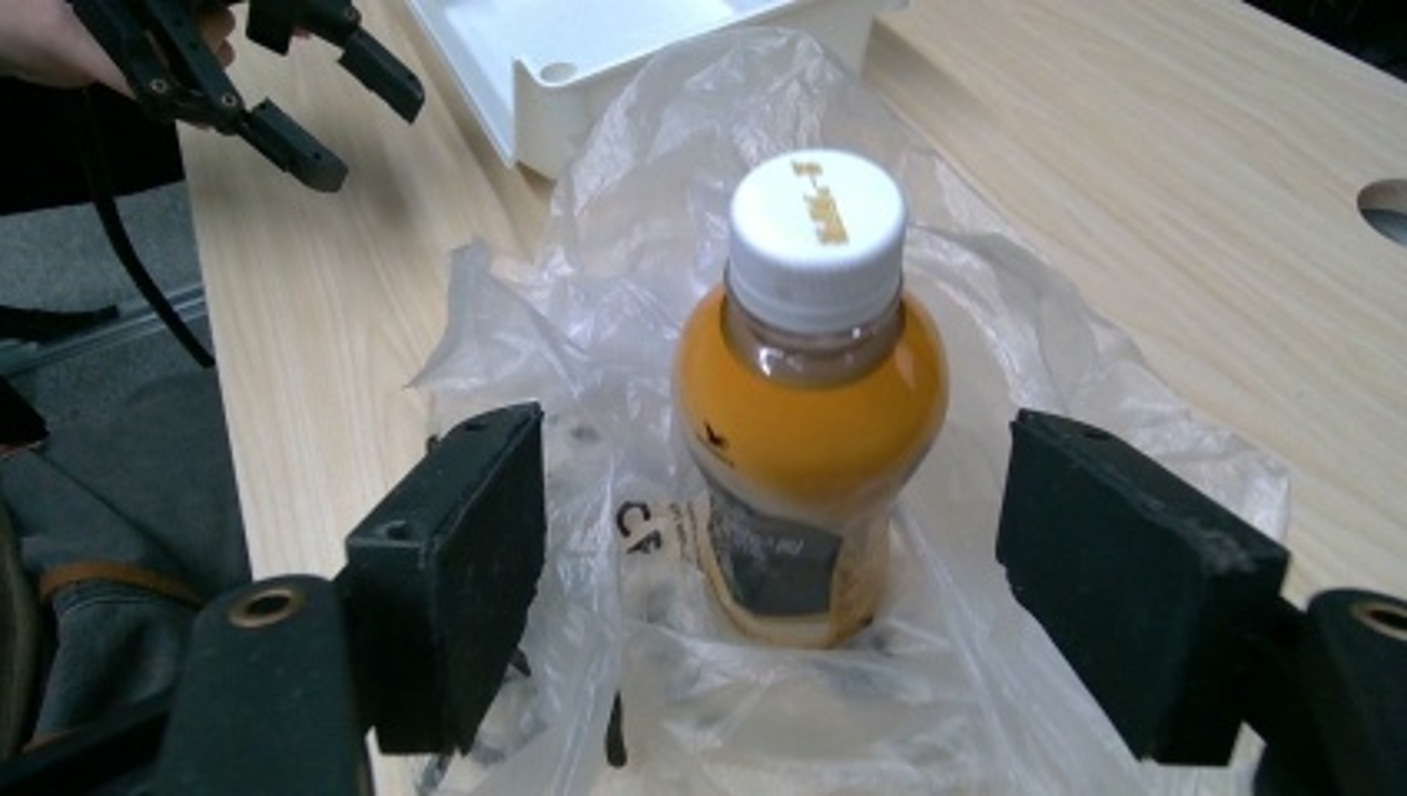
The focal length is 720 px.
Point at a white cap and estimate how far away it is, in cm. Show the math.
Location: (817, 200)
Edge pixels: (812, 333), (821, 151)
Size in pixels = sqrt((821 - 812)^2 + (333 - 151)^2) = 182 px
Real size ≈ 3.3 cm
Distance from the camera = focal length * real size / size in pixels = 720 * 3.3 / 182 = 13.1 cm
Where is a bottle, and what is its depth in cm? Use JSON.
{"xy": [808, 356], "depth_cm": 13.1}
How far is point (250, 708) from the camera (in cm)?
5.2
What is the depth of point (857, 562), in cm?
19.4
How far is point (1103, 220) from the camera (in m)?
0.343
